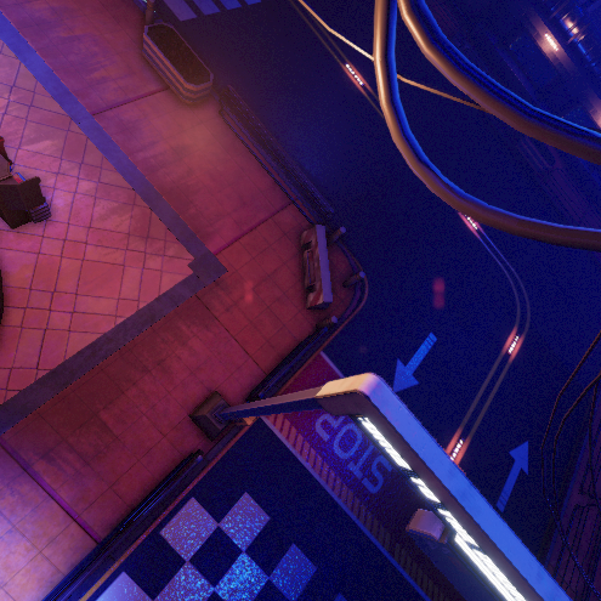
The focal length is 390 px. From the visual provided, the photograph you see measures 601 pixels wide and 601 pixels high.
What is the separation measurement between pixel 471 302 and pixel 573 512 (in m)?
8.60

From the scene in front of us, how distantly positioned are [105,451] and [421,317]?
10.4 m

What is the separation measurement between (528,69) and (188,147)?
2031 centimetres

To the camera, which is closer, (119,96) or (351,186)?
(119,96)

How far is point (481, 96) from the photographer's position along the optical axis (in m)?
3.03

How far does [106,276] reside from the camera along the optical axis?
9988 millimetres

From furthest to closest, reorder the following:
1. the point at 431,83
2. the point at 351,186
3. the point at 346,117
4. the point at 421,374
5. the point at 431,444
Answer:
the point at 431,83 → the point at 346,117 → the point at 351,186 → the point at 421,374 → the point at 431,444

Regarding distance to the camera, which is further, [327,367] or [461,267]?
[461,267]

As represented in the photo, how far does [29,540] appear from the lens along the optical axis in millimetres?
8093

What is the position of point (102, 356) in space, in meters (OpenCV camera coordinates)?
(-4.54, 1.28, 9.45)

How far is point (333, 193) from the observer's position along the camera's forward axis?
1395cm

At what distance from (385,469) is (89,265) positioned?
32.5 ft

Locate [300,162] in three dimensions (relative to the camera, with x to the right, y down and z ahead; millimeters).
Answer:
(52, -4940, 13758)

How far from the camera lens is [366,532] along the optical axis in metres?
10.9

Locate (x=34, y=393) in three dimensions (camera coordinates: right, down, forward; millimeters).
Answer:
(-5588, 1968, 8764)

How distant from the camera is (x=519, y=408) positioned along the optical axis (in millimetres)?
14647

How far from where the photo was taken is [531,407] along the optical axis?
14931mm

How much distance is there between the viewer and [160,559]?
8959 mm

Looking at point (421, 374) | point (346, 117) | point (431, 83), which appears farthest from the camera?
point (431, 83)

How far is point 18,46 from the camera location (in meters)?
10.7

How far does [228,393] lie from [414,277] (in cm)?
810

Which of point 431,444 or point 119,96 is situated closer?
point 431,444

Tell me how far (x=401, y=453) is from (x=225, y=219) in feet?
30.8
